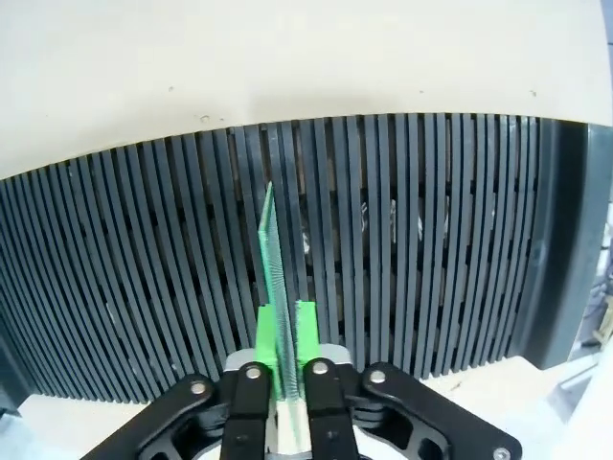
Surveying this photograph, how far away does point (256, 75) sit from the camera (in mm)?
167

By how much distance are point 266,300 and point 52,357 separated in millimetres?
179

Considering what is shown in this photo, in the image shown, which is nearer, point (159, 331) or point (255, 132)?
point (255, 132)

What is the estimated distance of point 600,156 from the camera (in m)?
0.151

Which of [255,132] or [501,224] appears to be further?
[501,224]

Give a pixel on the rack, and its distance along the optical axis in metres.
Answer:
[431,239], 0.185 metres

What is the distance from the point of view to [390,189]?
0.178 meters

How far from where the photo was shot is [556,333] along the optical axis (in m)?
0.196

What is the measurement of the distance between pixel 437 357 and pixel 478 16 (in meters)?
0.222

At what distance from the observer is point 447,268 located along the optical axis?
192 millimetres

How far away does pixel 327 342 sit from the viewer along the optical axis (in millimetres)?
203

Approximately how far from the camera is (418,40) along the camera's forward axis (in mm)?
165

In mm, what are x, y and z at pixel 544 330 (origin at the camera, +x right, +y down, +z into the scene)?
(168, 66, 202)

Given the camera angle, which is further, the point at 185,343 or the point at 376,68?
the point at 185,343

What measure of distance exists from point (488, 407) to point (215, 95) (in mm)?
347

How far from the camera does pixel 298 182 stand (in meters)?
0.172

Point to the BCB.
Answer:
(270, 249)

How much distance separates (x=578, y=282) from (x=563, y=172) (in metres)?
0.075

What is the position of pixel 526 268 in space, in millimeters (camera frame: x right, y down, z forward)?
(145, 20, 200)
